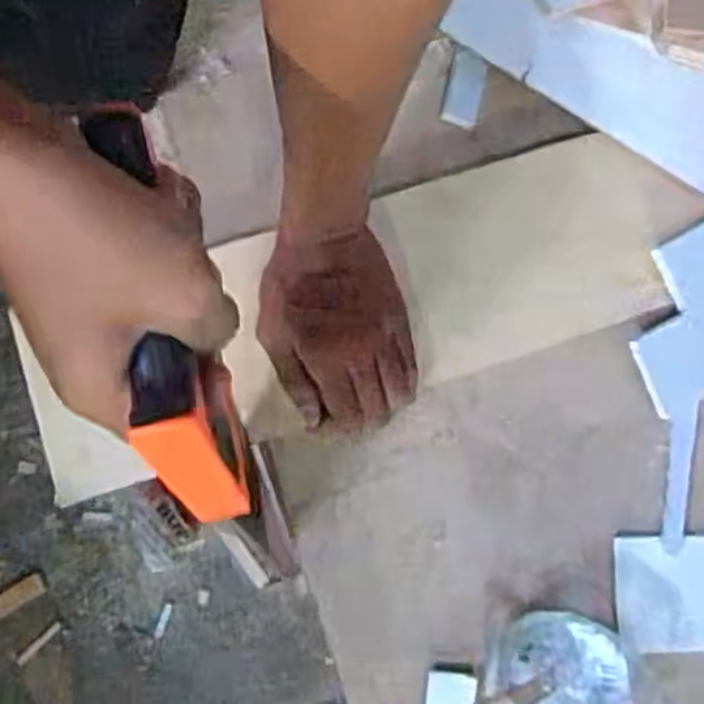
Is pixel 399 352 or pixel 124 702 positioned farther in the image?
pixel 124 702

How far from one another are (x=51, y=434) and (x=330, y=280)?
19.5 cm

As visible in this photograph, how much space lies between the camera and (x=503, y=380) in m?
0.56

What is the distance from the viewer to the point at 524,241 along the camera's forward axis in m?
0.57

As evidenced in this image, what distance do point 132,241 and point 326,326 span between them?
9.98 inches

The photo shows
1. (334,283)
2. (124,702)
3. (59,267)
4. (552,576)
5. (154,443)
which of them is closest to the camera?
(59,267)

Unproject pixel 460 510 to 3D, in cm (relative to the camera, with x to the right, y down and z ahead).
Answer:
(6.9, 10.0, 54.3)

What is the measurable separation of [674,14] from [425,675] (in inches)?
17.32

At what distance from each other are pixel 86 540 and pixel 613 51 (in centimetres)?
102.0

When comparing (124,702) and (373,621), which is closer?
(373,621)

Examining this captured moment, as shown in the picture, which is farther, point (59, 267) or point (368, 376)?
point (368, 376)

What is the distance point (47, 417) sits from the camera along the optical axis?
50.4 centimetres

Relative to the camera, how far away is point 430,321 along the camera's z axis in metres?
0.56

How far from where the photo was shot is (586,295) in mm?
560

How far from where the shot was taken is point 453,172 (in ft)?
1.89

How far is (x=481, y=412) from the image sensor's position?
55.3cm

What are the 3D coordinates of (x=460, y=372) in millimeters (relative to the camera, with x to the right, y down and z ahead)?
(71, 12, 556)

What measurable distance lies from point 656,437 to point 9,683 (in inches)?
40.61

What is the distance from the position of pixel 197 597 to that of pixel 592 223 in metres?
0.91

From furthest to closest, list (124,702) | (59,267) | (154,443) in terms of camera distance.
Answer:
1. (124,702)
2. (154,443)
3. (59,267)

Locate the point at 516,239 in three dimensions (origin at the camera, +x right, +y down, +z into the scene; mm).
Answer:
(112, -78, 569)

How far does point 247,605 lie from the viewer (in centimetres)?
125.9

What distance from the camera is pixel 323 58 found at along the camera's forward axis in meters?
0.31
